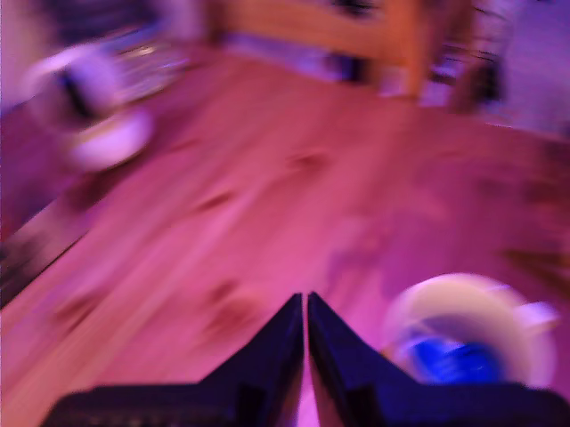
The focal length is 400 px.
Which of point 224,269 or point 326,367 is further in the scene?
point 224,269

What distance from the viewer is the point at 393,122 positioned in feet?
1.561

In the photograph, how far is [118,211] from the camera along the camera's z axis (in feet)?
1.344

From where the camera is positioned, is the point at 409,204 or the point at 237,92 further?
the point at 237,92

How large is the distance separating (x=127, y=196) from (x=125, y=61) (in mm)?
190

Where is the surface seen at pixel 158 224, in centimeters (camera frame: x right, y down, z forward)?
(-12.3, 1.1, 39.6)

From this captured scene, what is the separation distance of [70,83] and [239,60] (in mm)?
273

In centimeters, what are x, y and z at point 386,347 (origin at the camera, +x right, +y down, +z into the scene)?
(7.8, 10.1, 30.7)

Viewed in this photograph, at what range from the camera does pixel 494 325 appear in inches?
10.24

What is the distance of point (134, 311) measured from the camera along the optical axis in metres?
0.337

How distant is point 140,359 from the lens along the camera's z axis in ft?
1.020

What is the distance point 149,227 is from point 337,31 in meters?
0.396

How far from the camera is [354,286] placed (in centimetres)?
34.1

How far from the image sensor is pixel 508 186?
40.0 cm

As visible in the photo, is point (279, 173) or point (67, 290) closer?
point (67, 290)

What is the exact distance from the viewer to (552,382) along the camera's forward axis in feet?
0.929

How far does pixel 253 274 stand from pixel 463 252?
0.185 m

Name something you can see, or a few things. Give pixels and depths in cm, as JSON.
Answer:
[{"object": "coffee capsule", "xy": [454, 359], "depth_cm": 28.7}]
